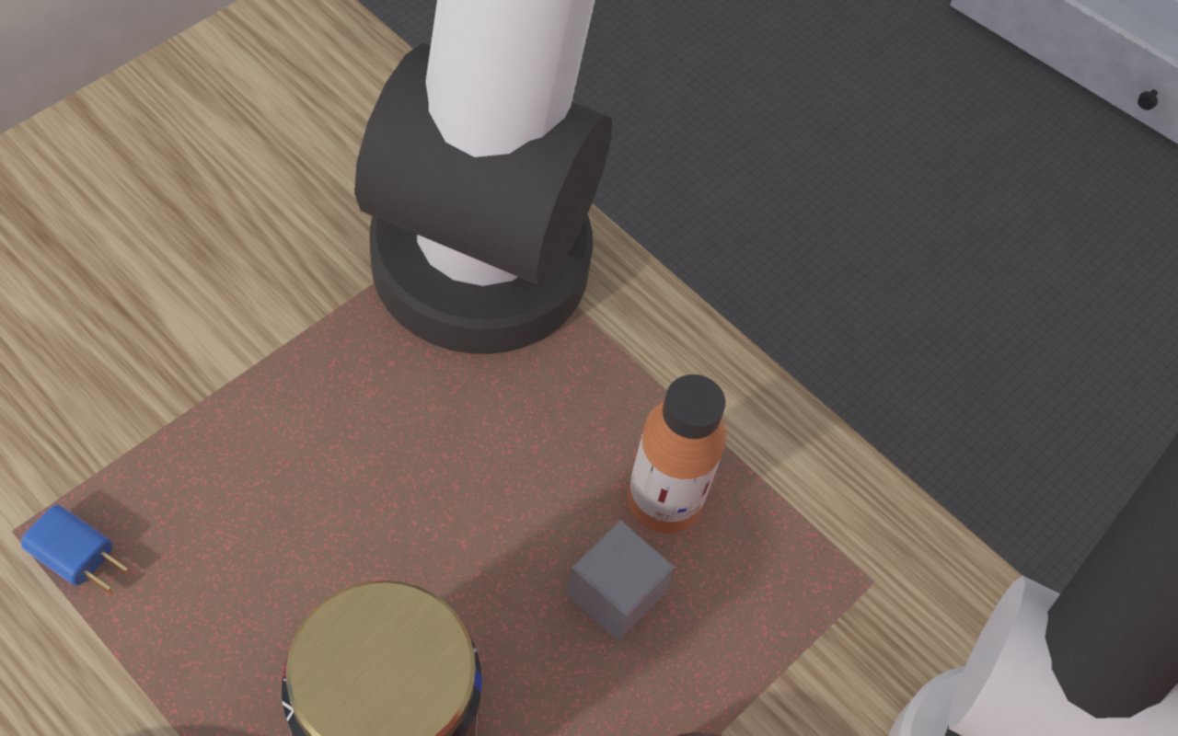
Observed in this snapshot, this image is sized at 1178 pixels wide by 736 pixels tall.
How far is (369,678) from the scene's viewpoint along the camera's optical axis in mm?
627

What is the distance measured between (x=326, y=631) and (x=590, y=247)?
0.310 meters

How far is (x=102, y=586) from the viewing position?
0.740m

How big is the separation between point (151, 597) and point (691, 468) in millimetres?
288

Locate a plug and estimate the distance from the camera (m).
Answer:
(69, 546), 0.742 m

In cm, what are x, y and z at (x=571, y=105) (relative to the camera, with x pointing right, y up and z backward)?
(-1.0, 14.0, -77.0)

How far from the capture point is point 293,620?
75.1 cm

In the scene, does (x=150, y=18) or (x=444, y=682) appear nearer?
(x=444, y=682)

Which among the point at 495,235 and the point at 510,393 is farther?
the point at 510,393

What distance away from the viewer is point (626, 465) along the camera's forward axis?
32.13 inches

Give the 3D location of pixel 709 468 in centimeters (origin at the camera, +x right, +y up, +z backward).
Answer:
(6.2, -5.2, -73.9)

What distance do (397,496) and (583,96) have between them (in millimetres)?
1320

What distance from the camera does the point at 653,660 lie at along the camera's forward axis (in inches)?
29.84

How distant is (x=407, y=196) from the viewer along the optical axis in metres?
0.765

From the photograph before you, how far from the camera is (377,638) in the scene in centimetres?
63.7

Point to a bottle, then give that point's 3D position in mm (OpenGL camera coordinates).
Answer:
[678,455], at (45, -44, -726)

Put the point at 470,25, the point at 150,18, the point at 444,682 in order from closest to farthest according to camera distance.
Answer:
the point at 444,682
the point at 470,25
the point at 150,18

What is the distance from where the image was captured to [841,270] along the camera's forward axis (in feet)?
6.272

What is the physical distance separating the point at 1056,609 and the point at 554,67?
348 mm
